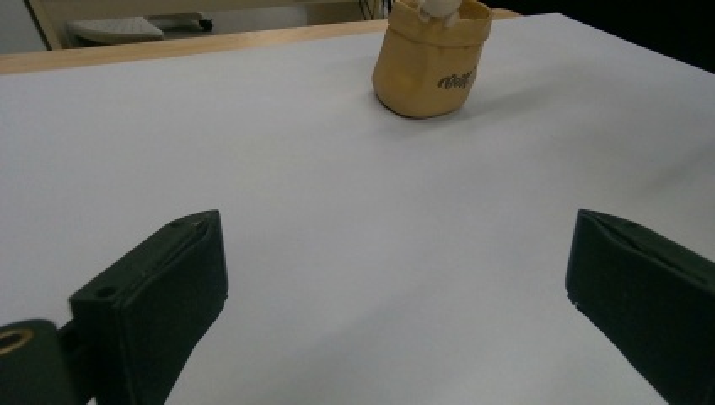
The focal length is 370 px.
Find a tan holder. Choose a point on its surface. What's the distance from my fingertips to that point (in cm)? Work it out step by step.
Where the fingertips would meet: at (389, 227), depth: about 11.4 cm
Tan holder: at (430, 64), depth: about 26.7 cm
Ahead = object depth - fingertip depth = 26.7 - 11.4 = 15.3 cm
Right of the fingertips: about 4.3 cm
Down from the fingertips: about -10.8 cm
Straight-line distance = sqrt(ahead^2 + right^2 + down^2) = sqrt(15.3^2 + 4.3^2 + (-10.8)^2) = 19.2 cm
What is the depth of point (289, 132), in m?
0.27
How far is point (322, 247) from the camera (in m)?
0.19
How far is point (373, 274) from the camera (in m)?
0.18
